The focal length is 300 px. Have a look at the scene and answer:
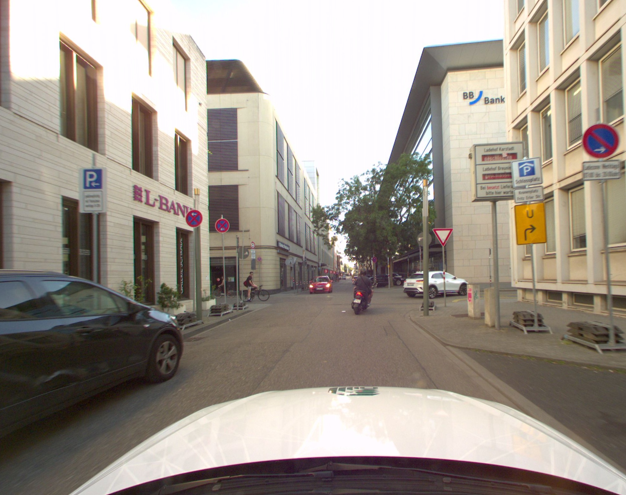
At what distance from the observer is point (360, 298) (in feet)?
35.1

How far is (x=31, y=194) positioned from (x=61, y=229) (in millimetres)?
971

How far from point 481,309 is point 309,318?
5443mm

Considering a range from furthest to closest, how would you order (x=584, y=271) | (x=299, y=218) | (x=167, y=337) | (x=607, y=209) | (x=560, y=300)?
(x=299, y=218) → (x=560, y=300) → (x=584, y=271) → (x=607, y=209) → (x=167, y=337)

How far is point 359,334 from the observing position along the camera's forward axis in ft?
24.1

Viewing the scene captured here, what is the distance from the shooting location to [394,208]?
1200 inches

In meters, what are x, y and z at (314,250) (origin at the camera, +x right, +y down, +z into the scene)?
(0.68, 0.79, 60.66)

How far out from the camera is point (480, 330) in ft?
22.1

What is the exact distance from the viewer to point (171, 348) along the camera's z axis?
4870 millimetres

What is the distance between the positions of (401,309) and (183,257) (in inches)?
387

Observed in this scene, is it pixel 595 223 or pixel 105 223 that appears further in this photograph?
pixel 105 223

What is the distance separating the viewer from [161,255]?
39.9 ft

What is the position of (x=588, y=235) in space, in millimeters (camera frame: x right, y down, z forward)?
(7742, -353, 7701)

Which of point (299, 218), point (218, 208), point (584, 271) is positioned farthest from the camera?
point (299, 218)

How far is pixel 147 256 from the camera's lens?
12.0 meters

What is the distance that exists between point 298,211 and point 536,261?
3318 centimetres

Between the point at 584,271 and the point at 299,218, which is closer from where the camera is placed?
the point at 584,271

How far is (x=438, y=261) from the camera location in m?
34.3

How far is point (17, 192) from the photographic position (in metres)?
7.42

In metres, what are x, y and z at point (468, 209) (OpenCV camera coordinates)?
(15.46, -3.72, 28.80)

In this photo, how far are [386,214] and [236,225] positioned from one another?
1336cm

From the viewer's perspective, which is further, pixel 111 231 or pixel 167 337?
pixel 111 231

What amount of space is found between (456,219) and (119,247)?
1099 inches
